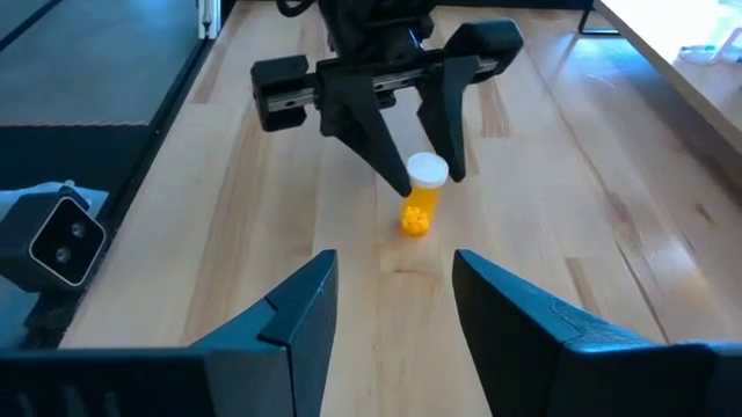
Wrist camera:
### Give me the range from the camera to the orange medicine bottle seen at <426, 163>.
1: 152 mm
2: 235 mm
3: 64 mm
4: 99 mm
2: 235 mm

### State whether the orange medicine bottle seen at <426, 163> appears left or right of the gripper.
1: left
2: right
2: right

